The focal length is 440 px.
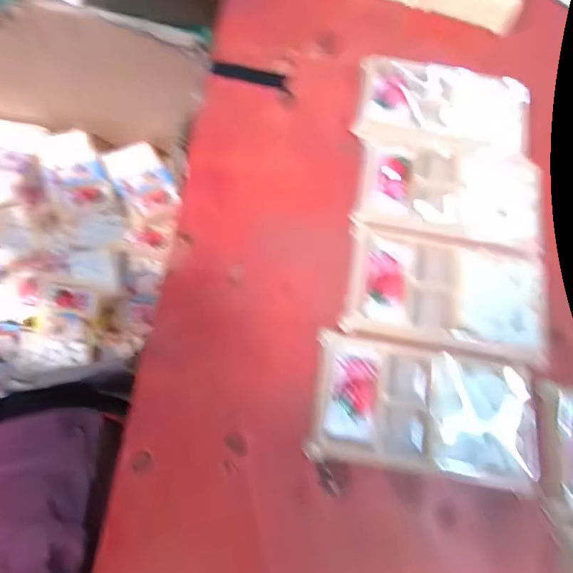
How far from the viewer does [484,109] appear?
35.6 centimetres

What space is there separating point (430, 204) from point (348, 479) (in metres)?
0.200

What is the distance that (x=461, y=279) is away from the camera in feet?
1.012

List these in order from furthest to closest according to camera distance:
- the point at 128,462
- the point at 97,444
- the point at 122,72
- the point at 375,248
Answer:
the point at 122,72
the point at 97,444
the point at 375,248
the point at 128,462

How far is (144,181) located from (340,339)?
43.2 cm

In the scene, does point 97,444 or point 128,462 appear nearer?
point 128,462

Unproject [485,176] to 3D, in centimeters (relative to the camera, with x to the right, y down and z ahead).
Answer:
(15.2, -8.4, 33.9)

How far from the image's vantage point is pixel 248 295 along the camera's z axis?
0.306 meters

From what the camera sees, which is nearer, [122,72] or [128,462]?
[128,462]

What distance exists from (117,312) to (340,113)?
1.292 ft

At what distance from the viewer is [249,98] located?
365mm

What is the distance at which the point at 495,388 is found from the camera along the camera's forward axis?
282 millimetres

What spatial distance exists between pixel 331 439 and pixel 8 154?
1.940 feet

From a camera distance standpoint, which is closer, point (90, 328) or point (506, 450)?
point (506, 450)

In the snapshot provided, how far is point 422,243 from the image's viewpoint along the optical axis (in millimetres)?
318

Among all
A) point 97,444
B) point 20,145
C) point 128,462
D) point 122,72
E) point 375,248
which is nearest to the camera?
point 128,462

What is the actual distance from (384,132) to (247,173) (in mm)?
115

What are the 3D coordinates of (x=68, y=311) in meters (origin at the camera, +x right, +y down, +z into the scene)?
(-0.269, 0.031, 0.548)

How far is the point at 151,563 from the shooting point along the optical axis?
247mm

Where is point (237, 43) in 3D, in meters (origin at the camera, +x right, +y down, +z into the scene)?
(-0.043, -0.212, 0.387)

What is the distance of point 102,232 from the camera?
0.600 m

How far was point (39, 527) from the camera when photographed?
27.1 centimetres

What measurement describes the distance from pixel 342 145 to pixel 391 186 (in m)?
0.056
